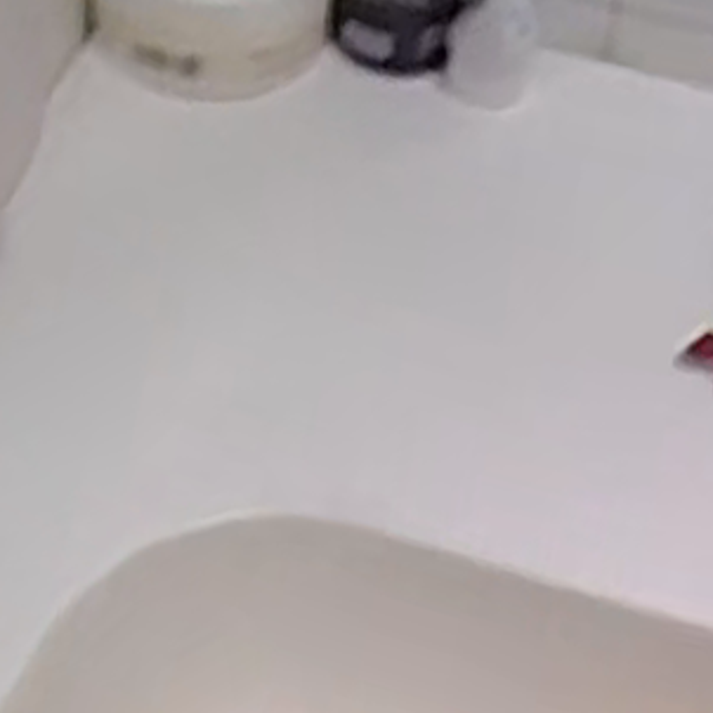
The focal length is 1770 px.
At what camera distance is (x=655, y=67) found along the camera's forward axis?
75.1 centimetres

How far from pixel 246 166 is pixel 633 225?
0.502 feet

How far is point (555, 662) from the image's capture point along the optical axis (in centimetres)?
58.4

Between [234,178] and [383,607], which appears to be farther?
[234,178]

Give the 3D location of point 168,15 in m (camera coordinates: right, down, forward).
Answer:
(-0.072, -0.132, 0.698)

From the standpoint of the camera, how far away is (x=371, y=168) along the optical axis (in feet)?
2.26

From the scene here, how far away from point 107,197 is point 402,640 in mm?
199

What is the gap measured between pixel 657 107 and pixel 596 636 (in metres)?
0.26

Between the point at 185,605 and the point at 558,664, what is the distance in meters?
0.13

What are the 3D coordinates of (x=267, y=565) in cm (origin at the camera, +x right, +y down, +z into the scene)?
(-2.9, 6.9, 58.2)

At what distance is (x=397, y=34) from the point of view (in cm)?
71.4

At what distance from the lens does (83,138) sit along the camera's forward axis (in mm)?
670

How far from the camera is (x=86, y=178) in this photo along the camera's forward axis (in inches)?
25.94

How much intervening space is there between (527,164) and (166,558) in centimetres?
23.6

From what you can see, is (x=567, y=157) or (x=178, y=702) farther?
(x=567, y=157)

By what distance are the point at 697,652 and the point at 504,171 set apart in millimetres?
226

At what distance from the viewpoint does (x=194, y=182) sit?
2.191 feet

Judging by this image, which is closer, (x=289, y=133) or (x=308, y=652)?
(x=308, y=652)

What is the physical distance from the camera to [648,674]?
0.58 meters

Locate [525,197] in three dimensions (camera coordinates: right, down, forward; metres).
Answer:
(0.067, -0.063, 0.703)

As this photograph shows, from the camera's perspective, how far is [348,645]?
0.59 m
